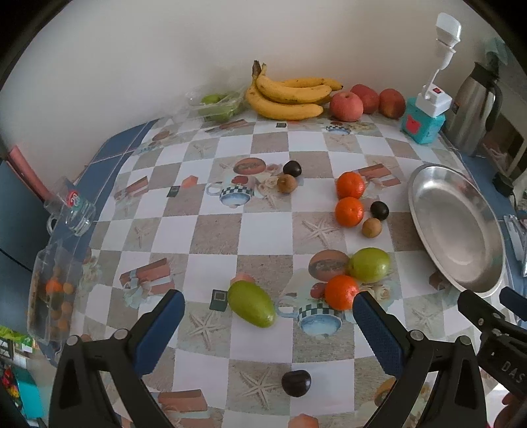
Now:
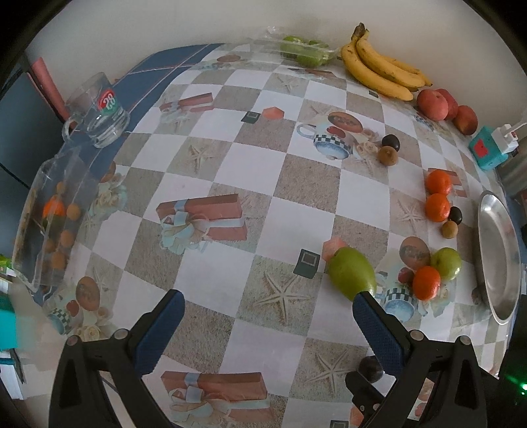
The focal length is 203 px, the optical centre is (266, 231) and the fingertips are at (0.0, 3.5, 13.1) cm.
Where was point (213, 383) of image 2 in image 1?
[169, 398]
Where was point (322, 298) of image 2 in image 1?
[235, 325]
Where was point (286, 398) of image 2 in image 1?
[223, 410]
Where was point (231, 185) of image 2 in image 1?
[162, 252]
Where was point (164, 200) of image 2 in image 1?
[123, 271]
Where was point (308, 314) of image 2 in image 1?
[226, 340]
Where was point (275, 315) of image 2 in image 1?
[202, 343]
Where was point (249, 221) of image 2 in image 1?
[175, 276]
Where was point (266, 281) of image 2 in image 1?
[191, 318]
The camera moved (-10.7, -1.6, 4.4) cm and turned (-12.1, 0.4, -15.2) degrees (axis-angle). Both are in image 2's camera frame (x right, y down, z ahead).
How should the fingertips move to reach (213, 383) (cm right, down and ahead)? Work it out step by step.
In image 1: (169, 398)
Lens distortion: too large to triangulate
Depth by eye ≈ 14.0 cm
Right of the camera ≈ -4.8 cm
Down from the camera ≈ 13.6 cm
Offset = (right, down, depth) - fingertips = (-4.8, 13.6, 14.0) - (0.0, 3.5, 13.1) = (-4.8, 10.1, 0.9) cm
Is that point where the fingertips would close? no
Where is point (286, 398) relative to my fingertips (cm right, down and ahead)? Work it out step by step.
In image 1: (223, 410)
Lens distortion: too large to triangulate
Depth by eye ≈ 13.9 cm
Right of the camera ≈ 1.8 cm
Down from the camera ≈ 15.4 cm
Offset = (right, down, depth) - fingertips = (1.8, 15.4, 13.9) - (0.0, 3.5, 13.1) = (1.8, 11.9, 0.8) cm
Is that point where the fingertips would close? no
